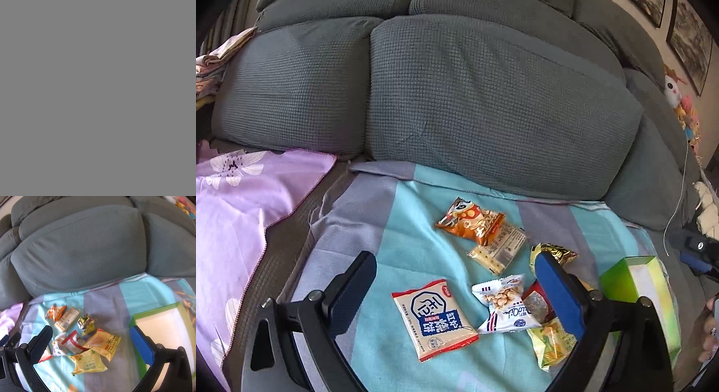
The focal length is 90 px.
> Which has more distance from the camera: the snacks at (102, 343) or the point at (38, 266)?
point at (38, 266)
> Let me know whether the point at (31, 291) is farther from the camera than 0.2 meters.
yes
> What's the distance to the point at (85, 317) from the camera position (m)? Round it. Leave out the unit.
0.27
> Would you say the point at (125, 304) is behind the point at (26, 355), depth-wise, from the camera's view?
yes
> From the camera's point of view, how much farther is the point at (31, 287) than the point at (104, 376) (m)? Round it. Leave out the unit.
0.22
